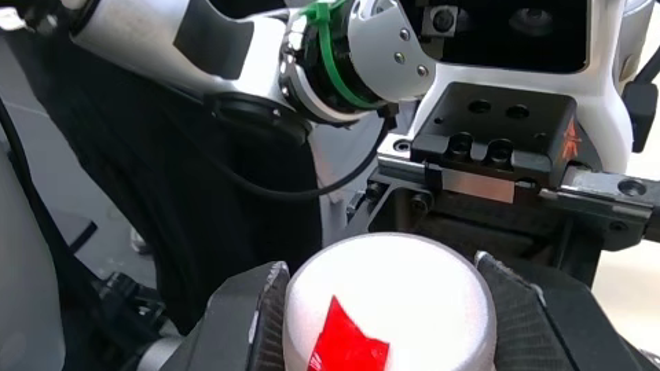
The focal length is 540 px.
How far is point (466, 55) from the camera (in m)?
0.143
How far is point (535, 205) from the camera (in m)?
0.135
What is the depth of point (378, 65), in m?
0.264
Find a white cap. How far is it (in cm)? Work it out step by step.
Location: (389, 315)
Edges: (285, 338), (494, 345)
Apparent span = sqrt((494 - 285)**2 + (345 - 338)**2) = 209 px
Physical span ~ 3.3 cm
Depth = focal length * physical span / apparent span = 540 * 3.3 / 209 = 8.5 cm
